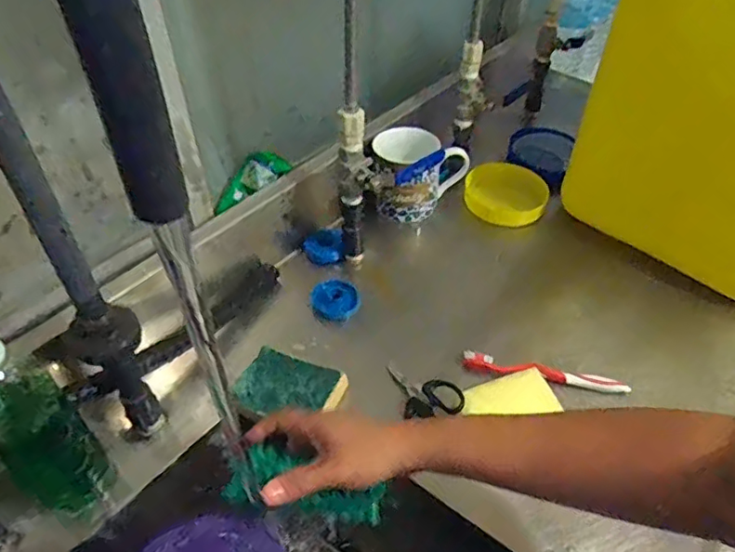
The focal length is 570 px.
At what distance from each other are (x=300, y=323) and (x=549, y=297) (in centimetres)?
35.2

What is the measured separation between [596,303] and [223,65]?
0.547 metres

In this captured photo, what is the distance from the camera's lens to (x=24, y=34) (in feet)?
1.835

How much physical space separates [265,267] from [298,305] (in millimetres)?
77

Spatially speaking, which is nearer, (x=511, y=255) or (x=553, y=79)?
(x=511, y=255)

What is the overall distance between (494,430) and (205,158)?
19.55 inches

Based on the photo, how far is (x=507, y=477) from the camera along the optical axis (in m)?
0.395

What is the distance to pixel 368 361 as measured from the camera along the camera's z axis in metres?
0.673

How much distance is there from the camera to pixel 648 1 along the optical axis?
58.9 cm

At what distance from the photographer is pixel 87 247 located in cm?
68.3

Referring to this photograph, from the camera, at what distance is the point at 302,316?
26.31 inches

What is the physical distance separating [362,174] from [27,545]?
1.521 feet

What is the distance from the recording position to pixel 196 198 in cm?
71.4

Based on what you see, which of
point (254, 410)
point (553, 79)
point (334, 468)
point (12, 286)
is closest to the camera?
point (334, 468)

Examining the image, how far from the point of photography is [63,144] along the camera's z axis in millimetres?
614

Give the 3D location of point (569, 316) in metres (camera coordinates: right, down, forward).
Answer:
(0.279, 0.056, 0.763)

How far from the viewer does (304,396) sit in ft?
1.887

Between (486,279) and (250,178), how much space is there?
1.127ft

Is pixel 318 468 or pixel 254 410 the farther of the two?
pixel 254 410

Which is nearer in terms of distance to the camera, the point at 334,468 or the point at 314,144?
the point at 334,468

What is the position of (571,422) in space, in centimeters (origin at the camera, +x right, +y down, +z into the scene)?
(14.5, 10.4, 38.6)

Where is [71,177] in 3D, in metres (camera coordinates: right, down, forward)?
(-0.298, -0.098, 0.629)

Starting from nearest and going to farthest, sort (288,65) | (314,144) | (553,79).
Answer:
(288,65) < (314,144) < (553,79)
